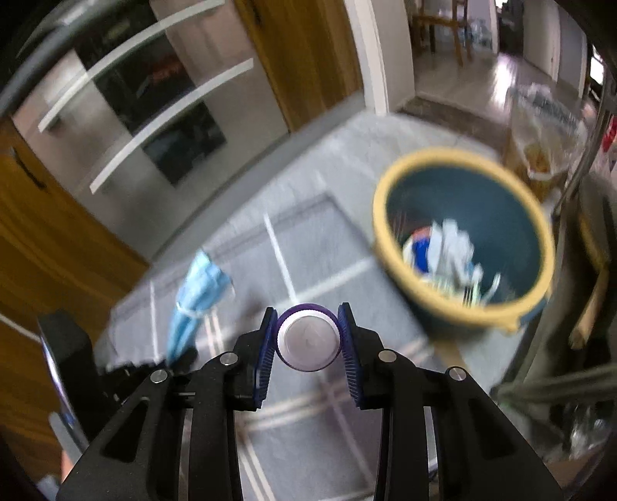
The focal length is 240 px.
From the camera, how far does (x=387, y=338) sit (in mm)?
229

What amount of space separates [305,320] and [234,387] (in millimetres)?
44

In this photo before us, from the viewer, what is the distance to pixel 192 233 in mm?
655

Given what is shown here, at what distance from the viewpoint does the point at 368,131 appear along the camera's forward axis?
0.79 m

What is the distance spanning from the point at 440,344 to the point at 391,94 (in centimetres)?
92.9

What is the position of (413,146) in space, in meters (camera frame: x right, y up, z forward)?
(0.354, 0.368, 0.692)

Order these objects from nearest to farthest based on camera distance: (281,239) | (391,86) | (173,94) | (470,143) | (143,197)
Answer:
(281,239), (173,94), (143,197), (470,143), (391,86)

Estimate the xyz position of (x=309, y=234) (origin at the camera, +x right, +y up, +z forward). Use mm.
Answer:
(0, 28, 323)

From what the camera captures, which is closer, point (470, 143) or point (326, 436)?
point (326, 436)

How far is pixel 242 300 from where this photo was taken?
0.985 feet

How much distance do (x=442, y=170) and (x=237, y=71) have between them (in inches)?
20.23

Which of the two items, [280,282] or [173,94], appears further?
[173,94]

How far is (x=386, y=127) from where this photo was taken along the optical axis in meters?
0.78

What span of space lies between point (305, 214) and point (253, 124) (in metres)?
0.43

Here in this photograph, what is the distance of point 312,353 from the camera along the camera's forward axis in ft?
0.32

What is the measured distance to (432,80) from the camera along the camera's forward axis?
37.79 inches

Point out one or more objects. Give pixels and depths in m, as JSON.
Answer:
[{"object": "steel fridge", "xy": [127, 115], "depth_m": 0.337}]

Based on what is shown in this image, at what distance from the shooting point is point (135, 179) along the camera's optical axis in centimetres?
43.6
